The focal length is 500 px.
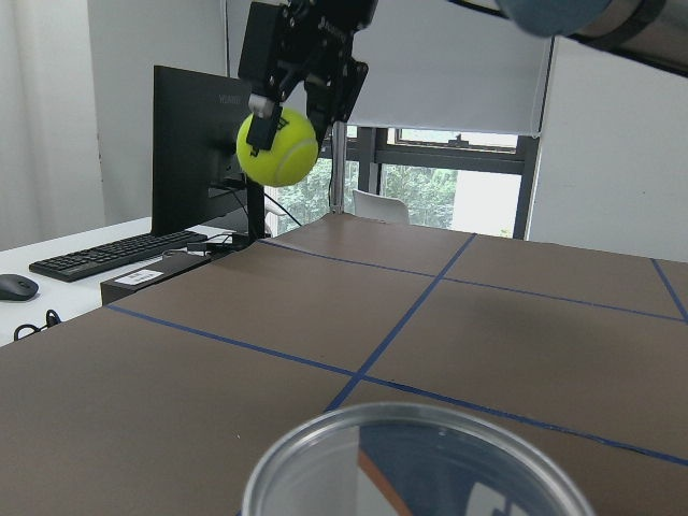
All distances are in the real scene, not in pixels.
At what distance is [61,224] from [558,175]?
2.242 metres

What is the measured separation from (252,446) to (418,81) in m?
2.286

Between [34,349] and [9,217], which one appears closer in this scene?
[34,349]

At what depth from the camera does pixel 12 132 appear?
2107mm

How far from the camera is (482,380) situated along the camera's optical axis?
22.77 inches

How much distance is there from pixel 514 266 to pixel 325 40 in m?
0.735

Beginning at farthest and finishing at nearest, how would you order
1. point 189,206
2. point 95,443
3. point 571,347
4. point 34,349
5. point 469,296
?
point 189,206, point 469,296, point 571,347, point 34,349, point 95,443

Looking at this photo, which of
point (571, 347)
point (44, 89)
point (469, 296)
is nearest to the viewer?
point (571, 347)

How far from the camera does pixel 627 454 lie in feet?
1.519

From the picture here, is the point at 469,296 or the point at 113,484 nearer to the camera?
the point at 113,484

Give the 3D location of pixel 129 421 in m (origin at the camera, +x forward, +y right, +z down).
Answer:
(0.469, -0.202, 0.152)

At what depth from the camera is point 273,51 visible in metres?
0.377

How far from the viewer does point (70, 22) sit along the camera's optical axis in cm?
196.6

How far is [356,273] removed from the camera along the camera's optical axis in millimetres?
911

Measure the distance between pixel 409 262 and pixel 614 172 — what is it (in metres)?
1.592

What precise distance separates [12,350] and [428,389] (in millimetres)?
483

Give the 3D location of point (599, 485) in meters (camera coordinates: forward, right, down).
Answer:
(0.422, 0.216, 0.191)

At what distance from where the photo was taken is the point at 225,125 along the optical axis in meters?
1.130

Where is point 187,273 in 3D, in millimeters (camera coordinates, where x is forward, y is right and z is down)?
(862, -271, 23)

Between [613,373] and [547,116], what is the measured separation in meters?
1.854

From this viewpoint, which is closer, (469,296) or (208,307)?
(208,307)

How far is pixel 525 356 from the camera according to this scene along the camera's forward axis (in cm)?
64.0

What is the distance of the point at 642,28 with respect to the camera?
360 millimetres
